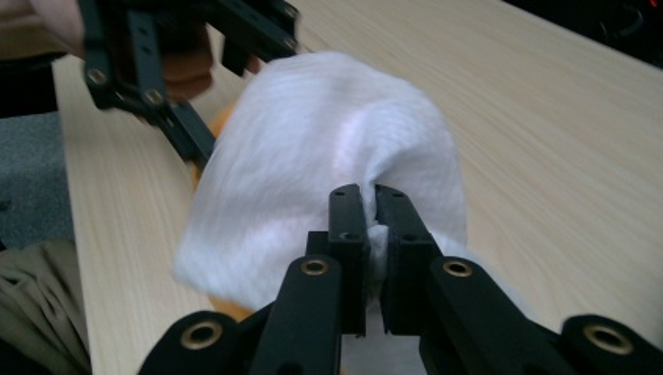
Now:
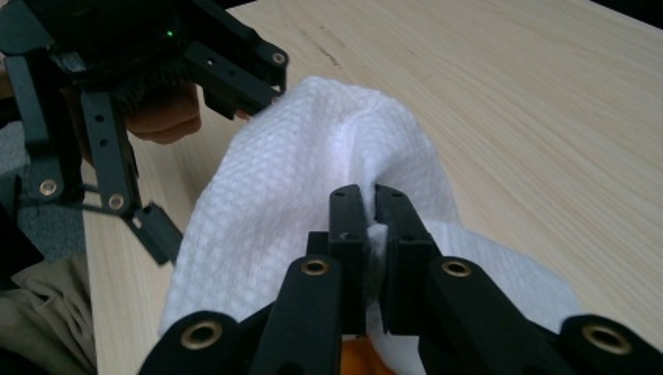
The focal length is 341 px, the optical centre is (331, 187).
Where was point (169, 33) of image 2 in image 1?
out of view
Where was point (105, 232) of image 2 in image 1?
[90, 202]
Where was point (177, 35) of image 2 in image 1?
out of view
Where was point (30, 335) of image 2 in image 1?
[0, 314]
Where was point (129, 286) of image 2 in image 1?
[116, 251]
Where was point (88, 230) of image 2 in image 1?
[72, 200]
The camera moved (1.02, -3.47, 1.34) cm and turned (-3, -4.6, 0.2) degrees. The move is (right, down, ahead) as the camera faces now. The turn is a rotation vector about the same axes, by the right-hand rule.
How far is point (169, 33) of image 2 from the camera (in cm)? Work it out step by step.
In image 1: out of view, so can't triangulate
Depth by eye ≈ 14.2 cm
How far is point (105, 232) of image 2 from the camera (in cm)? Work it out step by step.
In image 1: (90, 202)
Lens distortion: small
Corrected for the turn = (90, 202) rotated by (3, 4.6, -0.2) degrees = (129, 185)
Shift in y = 185 - 232 = -47 px
Pixels from centre = 185 - 187 = -2 px
Depth = (focal length · move down - pixels from centre · move ahead) / shift = (341 · (-3.47) - (-2) · 1.34) / (-47) = (-1183.27 - (-2.68)) / (-47) = -1180.59 / (-47) = 25.1 cm
